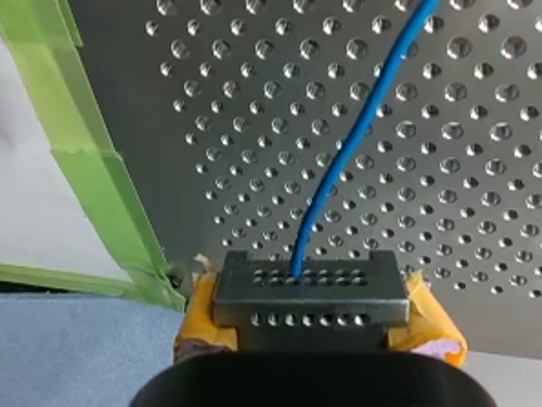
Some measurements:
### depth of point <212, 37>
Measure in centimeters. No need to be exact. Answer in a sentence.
Relative to the camera, point <212, 37> sits at a depth of 24 centimeters.

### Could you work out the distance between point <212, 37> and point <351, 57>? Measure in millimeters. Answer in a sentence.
The distance from point <212, 37> to point <351, 57> is 61 millimeters.

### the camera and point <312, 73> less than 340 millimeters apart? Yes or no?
Yes

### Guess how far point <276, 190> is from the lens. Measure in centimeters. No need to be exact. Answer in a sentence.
The camera is separated from point <276, 190> by 30 centimeters.

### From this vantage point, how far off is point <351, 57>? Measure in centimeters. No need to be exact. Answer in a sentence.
In this image, the depth of point <351, 57> is roughly 23 centimeters.

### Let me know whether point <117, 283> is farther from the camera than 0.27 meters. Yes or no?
Yes

